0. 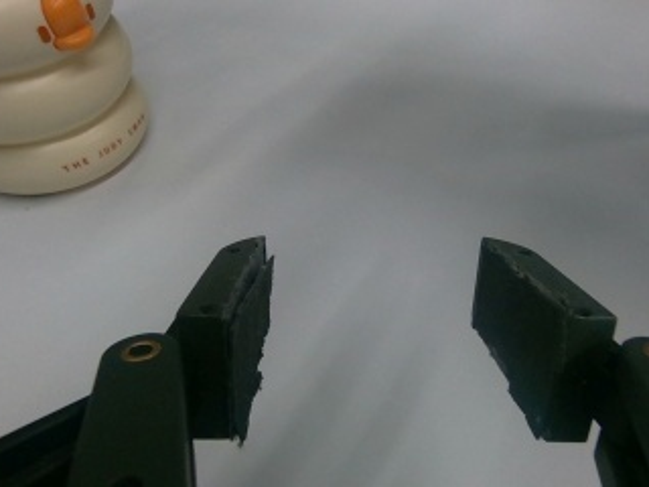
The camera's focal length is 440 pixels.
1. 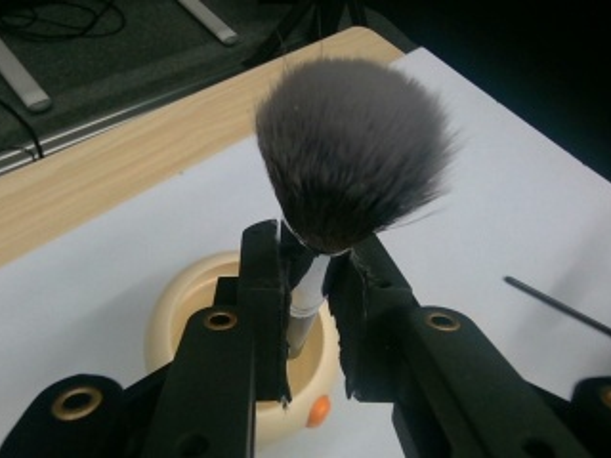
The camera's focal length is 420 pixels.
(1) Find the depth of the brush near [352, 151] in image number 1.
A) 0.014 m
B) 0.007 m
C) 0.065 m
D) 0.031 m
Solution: C
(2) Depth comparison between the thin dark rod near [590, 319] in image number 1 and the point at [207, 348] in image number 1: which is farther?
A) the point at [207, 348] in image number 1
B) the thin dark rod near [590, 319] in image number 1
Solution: B
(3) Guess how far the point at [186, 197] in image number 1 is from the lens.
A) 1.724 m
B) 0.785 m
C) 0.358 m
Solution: C
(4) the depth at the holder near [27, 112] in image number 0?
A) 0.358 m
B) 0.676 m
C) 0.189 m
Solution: C
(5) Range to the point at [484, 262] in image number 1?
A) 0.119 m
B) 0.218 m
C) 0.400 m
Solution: C
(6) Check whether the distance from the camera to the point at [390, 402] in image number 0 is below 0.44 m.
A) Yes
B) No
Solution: A
